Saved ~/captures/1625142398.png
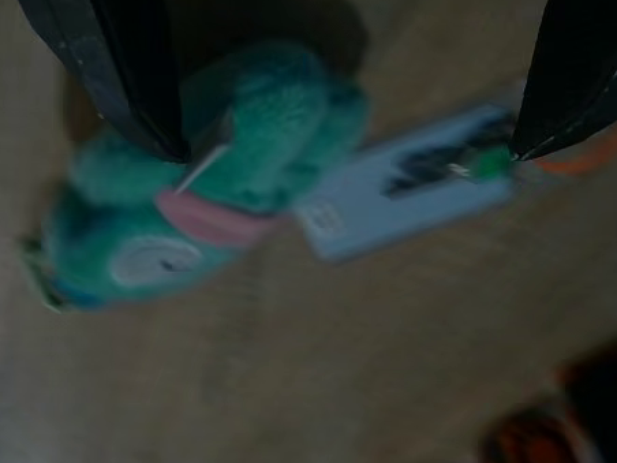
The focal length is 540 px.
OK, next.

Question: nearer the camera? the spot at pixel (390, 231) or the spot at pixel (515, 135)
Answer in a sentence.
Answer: Between the spot at pixel (390, 231) and the spot at pixel (515, 135), the one more in the foreground is the spot at pixel (515, 135).

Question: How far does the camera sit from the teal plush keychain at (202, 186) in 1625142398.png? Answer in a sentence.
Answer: From the look of it, the teal plush keychain at (202, 186) in 1625142398.png is 13.8 centimetres from the camera.

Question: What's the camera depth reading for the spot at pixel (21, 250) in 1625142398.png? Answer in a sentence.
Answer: Looking through the camera, the spot at pixel (21, 250) in 1625142398.png is about 20.4 centimetres away.

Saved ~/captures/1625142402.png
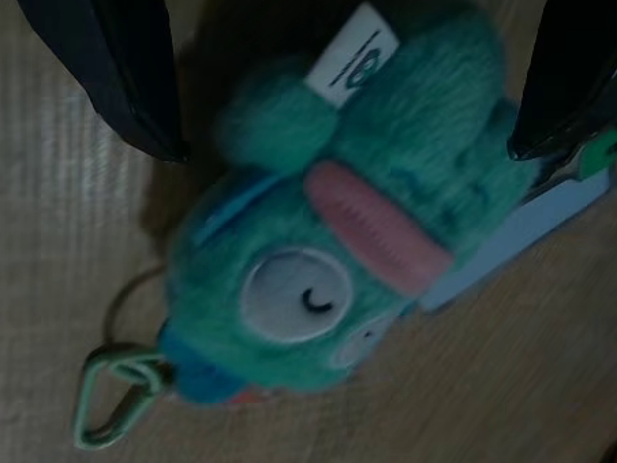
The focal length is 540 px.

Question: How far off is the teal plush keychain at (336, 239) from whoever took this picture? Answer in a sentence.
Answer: The estimated depth of the teal plush keychain at (336, 239) from the camera is 11.3 centimetres.

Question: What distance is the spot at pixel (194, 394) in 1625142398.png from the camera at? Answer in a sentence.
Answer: From where the picture was taken, the spot at pixel (194, 394) in 1625142398.png is about 33.3 centimetres away.

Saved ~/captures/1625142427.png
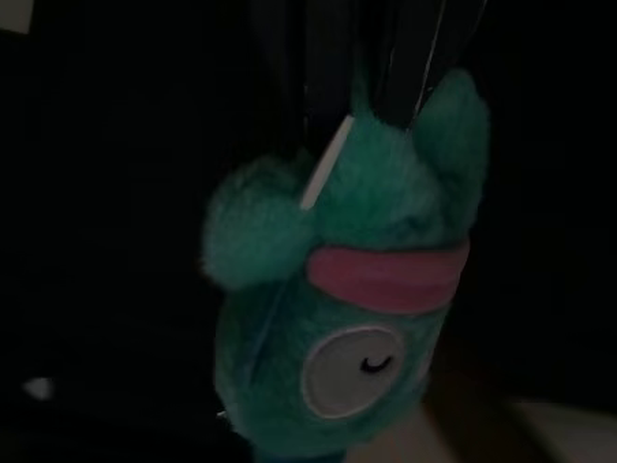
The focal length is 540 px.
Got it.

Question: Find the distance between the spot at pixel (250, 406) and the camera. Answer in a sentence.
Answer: From the lens, the spot at pixel (250, 406) is about 11.9 centimetres away.

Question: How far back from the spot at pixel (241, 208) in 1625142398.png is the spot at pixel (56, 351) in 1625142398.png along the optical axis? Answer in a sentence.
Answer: The extra depth of the spot at pixel (56, 351) in 1625142398.png over the spot at pixel (241, 208) in 1625142398.png is 12.0 centimetres.

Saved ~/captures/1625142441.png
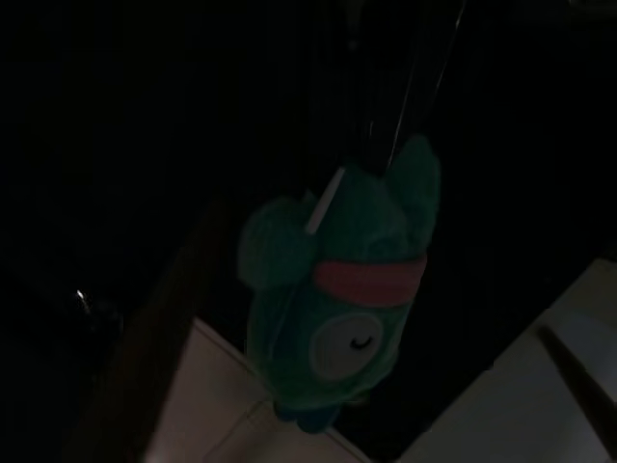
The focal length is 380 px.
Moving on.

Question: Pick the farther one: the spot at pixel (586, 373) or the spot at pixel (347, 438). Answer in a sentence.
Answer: Checking the spot at pixel (586, 373) against the spot at pixel (347, 438), the farther from the camera turns out to be the spot at pixel (347, 438).

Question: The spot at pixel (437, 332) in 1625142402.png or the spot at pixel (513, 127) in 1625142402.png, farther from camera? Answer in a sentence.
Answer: Of the spot at pixel (437, 332) in 1625142402.png and the spot at pixel (513, 127) in 1625142402.png, the one farther from the camera is the spot at pixel (437, 332) in 1625142402.png.

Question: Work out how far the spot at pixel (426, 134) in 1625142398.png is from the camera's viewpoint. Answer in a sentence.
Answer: The camera's distance to the spot at pixel (426, 134) in 1625142398.png comes out to 19.9 centimetres.

